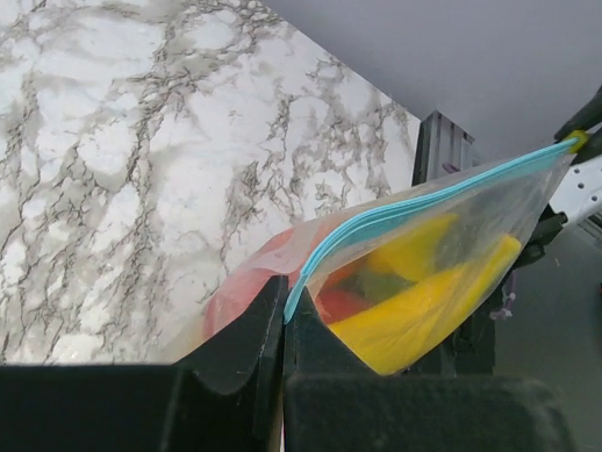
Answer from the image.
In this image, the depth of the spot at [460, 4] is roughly 65.2cm.
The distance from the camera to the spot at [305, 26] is 72.2cm.
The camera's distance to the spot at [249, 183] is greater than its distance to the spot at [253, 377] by 41.1cm.
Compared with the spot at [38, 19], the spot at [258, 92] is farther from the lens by 12.0cm.
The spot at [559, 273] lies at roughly 73.1cm from the camera.
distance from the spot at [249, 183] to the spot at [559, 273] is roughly 55.1cm
